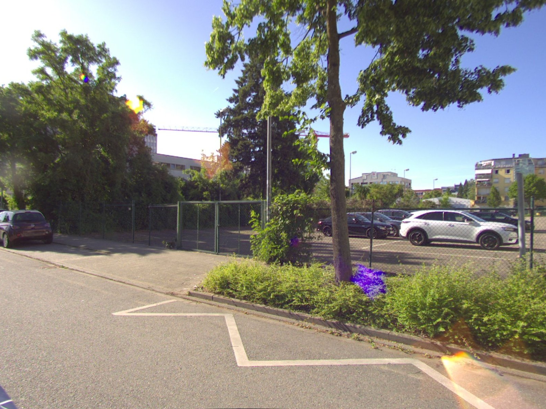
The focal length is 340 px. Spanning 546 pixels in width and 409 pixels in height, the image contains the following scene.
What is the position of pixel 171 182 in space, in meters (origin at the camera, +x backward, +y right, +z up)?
(-25.04, -7.63, 1.64)

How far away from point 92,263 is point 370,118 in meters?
8.61

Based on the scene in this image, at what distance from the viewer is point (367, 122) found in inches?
235

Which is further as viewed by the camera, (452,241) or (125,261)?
(452,241)

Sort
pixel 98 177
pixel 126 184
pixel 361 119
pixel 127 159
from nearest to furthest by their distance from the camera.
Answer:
1. pixel 361 119
2. pixel 98 177
3. pixel 127 159
4. pixel 126 184

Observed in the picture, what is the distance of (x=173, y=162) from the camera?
55815 mm

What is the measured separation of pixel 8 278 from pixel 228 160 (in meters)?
32.7

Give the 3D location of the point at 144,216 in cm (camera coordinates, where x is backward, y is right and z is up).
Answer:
(-2288, -883, -84)

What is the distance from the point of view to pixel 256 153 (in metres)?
36.4

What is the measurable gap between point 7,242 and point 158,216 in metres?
11.3

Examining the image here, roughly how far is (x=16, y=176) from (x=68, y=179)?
6.60 m

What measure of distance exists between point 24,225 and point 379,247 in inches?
590

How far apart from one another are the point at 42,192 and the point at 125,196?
5038 mm

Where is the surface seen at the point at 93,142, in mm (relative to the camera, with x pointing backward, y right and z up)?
(-20000, -10955, 3688)

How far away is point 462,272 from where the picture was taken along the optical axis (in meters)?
8.77

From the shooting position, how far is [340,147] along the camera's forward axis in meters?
5.29

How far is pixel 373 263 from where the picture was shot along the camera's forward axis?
33.4ft

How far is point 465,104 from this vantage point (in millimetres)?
4329

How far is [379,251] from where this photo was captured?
13.8m

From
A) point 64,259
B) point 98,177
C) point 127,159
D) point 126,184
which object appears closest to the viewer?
point 64,259

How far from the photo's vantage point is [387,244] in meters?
17.1

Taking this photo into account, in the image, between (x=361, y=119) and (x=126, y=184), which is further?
(x=126, y=184)

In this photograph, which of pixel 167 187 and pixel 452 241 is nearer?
pixel 452 241
